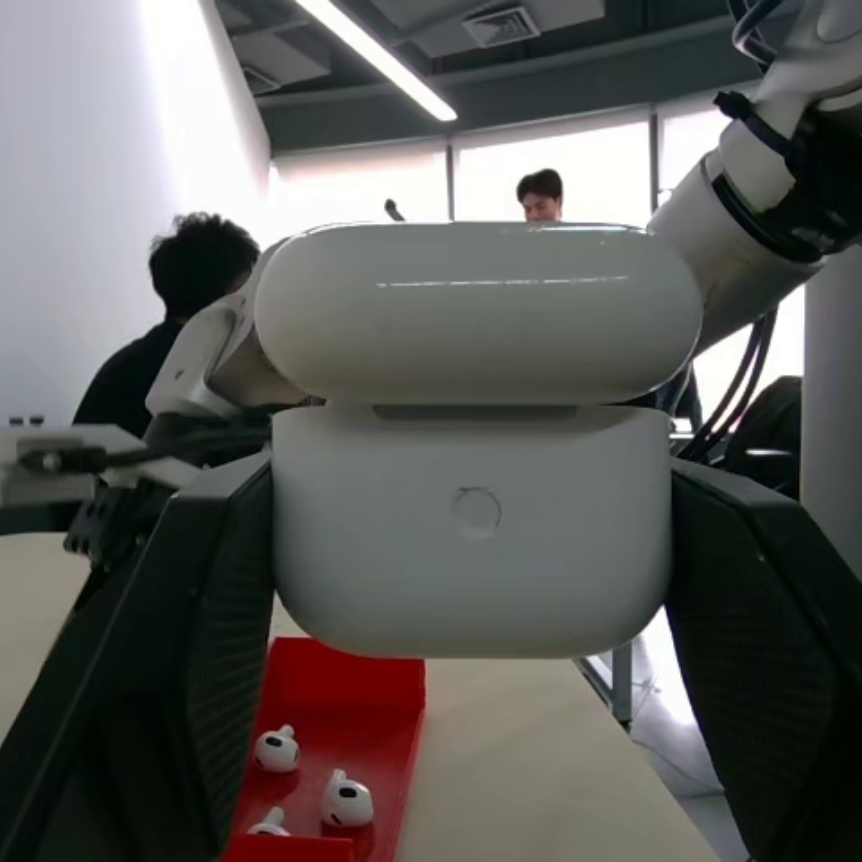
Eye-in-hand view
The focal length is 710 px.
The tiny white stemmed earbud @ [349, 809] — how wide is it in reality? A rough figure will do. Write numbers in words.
Nineteen millimetres.

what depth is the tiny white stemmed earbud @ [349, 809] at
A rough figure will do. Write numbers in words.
Two hundred seventy-eight millimetres.

